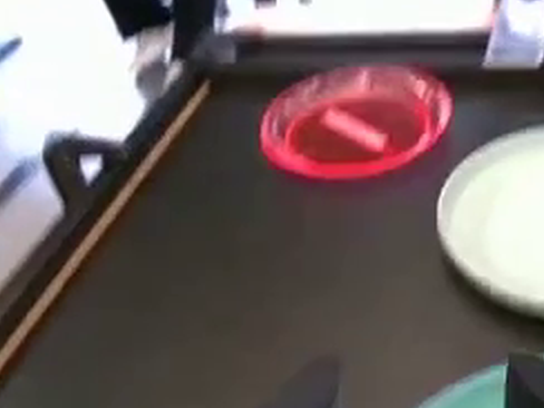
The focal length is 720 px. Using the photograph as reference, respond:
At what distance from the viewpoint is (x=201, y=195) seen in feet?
1.910

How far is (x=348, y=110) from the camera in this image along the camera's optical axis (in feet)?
2.081

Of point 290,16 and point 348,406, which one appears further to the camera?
point 290,16

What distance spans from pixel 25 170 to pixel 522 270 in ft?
7.124

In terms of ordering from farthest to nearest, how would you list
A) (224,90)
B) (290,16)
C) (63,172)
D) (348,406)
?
(290,16), (224,90), (63,172), (348,406)

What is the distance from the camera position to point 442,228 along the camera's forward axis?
18.02 inches

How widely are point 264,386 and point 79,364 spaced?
0.416ft

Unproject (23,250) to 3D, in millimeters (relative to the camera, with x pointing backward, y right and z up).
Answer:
(-2063, -674, -133)

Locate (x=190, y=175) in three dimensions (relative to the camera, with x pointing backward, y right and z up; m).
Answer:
(-0.609, -0.065, 0.023)

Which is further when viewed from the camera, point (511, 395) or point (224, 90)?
point (224, 90)

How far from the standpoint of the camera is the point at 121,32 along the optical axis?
8.883 feet

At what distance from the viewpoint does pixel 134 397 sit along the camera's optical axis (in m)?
0.432

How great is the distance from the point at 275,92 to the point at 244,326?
0.963 ft

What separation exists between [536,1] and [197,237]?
1.343ft

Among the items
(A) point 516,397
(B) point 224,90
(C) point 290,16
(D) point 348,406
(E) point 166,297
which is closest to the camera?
(A) point 516,397

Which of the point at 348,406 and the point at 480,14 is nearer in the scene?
the point at 348,406

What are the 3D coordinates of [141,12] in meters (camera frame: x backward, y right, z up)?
(-2.668, -0.448, 0.672)

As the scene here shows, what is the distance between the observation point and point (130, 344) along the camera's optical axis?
46.9 cm

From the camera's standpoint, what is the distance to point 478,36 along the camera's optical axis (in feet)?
2.199

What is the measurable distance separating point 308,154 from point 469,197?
15.0 cm

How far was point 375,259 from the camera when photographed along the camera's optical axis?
0.479 m

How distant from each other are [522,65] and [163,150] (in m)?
0.319

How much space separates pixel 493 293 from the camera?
0.422 meters
